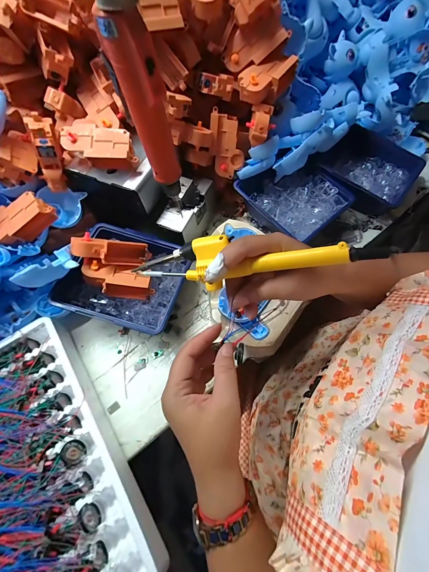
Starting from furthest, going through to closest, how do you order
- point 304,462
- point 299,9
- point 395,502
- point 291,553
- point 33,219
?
point 299,9 > point 33,219 > point 304,462 > point 291,553 > point 395,502

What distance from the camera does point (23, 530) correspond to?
0.30 meters

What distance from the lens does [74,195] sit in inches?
17.22

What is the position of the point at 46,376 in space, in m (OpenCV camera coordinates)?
(-0.221, 0.119, 0.389)

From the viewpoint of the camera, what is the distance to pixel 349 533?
0.17 metres

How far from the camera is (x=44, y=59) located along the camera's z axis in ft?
1.19

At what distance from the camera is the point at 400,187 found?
0.44 metres

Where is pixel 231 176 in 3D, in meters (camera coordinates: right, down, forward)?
(0.034, -0.193, 0.450)

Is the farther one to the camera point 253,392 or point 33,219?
point 253,392

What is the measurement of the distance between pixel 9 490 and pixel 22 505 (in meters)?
0.02

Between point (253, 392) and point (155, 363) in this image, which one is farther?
point (253, 392)

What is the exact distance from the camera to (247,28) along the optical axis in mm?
356

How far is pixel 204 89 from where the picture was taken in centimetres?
38.6

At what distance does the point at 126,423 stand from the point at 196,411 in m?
0.20

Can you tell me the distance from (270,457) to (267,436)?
1.09 inches

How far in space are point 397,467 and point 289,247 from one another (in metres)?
0.17

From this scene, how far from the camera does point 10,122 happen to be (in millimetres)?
413

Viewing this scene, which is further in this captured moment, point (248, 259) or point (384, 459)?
point (248, 259)

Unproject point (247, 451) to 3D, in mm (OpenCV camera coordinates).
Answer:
(53, 245, 405)

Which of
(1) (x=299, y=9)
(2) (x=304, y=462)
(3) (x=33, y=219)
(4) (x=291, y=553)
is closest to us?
(4) (x=291, y=553)

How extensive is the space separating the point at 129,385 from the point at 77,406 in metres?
0.07

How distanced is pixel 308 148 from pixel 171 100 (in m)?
0.23

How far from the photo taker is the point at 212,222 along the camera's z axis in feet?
1.70
